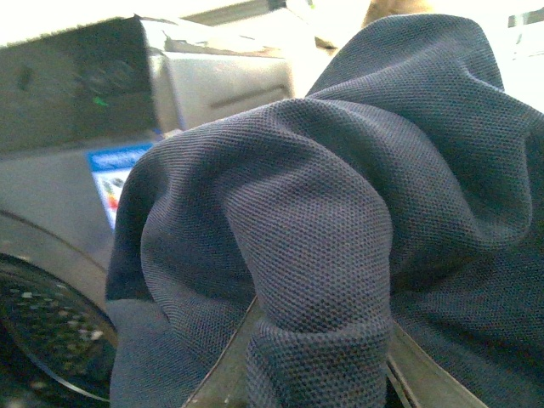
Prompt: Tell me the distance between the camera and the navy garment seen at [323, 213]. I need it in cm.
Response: 6.4

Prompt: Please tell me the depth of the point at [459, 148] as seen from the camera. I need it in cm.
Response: 7.9

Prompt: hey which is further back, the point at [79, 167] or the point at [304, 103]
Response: point at [79, 167]

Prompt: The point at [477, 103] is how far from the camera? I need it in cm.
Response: 7.9

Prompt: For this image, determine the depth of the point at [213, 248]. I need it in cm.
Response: 9.2

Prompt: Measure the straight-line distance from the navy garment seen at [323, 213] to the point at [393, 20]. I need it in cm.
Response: 7.4

